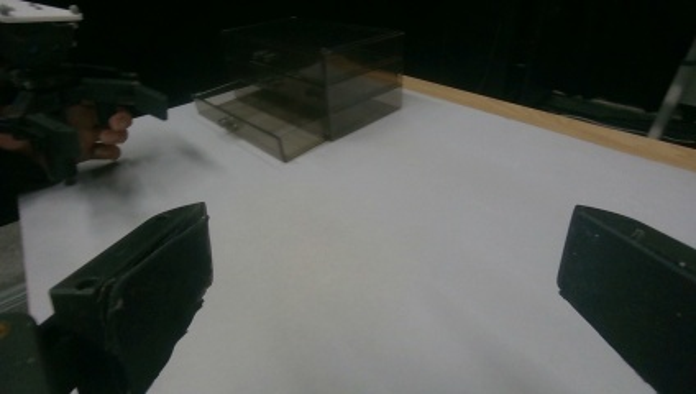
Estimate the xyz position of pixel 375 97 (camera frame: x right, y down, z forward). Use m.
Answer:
(0.035, -0.126, 0.454)

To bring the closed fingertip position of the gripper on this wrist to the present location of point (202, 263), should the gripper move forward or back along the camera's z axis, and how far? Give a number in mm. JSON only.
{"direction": "back", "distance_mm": 29}

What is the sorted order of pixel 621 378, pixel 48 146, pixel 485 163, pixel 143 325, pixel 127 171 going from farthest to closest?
pixel 127 171 > pixel 485 163 > pixel 48 146 > pixel 621 378 > pixel 143 325

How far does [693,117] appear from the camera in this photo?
4.617ft

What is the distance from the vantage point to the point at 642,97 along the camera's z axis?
154.0cm

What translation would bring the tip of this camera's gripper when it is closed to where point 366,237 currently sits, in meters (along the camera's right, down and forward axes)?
(0.007, 0.026, 0.178)

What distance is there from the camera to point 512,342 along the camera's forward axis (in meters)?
0.208

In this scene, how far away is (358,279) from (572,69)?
1.875 meters

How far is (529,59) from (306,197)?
1.566 meters

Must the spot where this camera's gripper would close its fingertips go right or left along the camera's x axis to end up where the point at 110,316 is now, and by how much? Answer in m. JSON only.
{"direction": "left", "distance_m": 0.047}

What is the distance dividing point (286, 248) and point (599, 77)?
6.150 ft

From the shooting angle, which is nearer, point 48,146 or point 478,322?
point 478,322

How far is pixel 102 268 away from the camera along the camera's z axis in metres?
0.061

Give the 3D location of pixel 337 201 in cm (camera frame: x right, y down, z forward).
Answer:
(-0.9, 0.4, 33.4)

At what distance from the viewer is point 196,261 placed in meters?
0.080

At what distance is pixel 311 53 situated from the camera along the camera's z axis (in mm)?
387

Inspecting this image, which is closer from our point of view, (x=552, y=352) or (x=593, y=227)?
(x=593, y=227)

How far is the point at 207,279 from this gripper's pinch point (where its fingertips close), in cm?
5.2

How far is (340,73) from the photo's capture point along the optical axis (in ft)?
1.301

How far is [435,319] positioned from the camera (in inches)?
8.83

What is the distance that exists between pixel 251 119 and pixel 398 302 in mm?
363

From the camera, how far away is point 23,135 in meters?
0.272

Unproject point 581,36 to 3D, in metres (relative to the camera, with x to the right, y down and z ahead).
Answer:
(1.048, -0.714, 1.582)

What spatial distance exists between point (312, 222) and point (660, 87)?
1.856 metres

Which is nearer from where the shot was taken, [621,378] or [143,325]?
[143,325]

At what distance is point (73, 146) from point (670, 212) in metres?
0.477

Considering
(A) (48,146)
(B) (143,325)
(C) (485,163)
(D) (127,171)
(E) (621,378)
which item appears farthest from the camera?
(D) (127,171)
